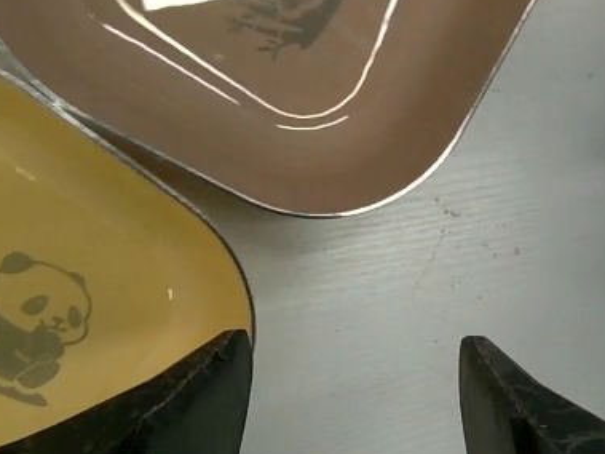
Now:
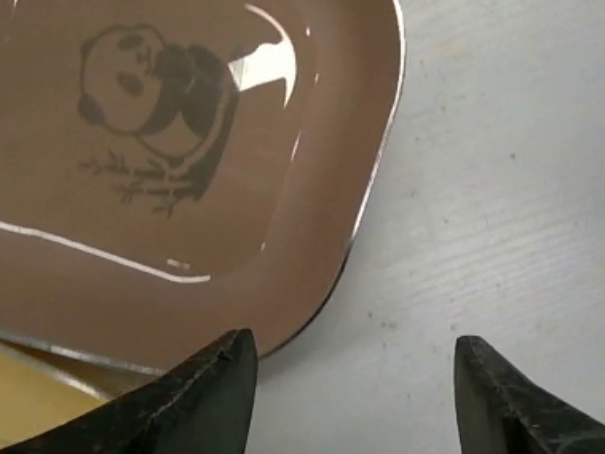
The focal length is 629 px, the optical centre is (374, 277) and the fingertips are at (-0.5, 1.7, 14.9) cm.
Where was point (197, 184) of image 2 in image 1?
[306, 33]
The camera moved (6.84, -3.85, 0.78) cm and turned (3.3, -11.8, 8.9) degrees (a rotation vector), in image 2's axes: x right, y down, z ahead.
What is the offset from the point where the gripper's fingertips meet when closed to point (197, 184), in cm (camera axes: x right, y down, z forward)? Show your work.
Same point in image 1: (306, 33)
Lens distortion: small
Corrected for the turn = (306, 33) rotated by (-3.3, 11.8, -8.9) degrees = (402, 78)
Parallax in x = 402 - 197 = 205 px
Pixels from centre = 402 - 374 = 28 px
Depth = (focal length * move right - pixels from centre * move ahead) / parallax = (629 * 6.84 - 28 * 0.78) / 205 = (4302.36 - 21.84) / 205 = 4280.52 / 205 = 20.9 cm
Right of the camera = (x - centre x) * depth / focal length = (197 - 374) * 20.9 / 629 = -5.9 cm
Down from the camera = (y - centre y) * depth / focal length = (184 - 277) * 20.9 / 629 = -3.1 cm
From the fingertips = (right, down, depth) - fingertips = (-5.9, -3.1, 20.9) - (-0.5, 1.7, 14.9) = (-5.4, -4.8, 6.0) cm
Is that point where the fingertips would close? no
